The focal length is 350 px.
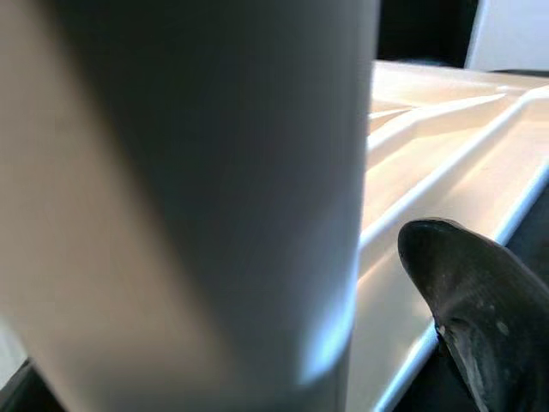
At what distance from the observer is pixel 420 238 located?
0.290 feet

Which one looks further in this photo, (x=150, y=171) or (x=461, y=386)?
(x=461, y=386)

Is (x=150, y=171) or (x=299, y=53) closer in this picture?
(x=150, y=171)

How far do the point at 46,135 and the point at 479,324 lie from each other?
9.3cm

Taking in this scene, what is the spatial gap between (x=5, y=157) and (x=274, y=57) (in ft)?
0.212

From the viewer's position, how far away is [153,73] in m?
0.045

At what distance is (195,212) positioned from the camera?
0.062m

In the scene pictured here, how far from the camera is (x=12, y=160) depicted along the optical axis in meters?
0.074

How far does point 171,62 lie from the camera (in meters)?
0.045

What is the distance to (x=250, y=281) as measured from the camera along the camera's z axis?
0.061 metres

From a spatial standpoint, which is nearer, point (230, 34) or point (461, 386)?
point (230, 34)

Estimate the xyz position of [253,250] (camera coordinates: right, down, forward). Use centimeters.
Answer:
(-0.4, 0.9, 6.2)

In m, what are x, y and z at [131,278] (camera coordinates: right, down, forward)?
(-0.022, 0.012, 0.054)

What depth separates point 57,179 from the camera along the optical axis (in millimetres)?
70

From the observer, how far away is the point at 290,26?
0.228 ft

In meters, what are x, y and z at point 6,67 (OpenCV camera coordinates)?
(-0.061, -0.031, 0.079)

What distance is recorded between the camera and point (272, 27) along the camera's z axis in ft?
0.200

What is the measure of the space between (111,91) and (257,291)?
3.9 centimetres

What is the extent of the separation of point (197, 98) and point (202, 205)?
18 mm

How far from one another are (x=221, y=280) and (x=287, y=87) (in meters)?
0.044
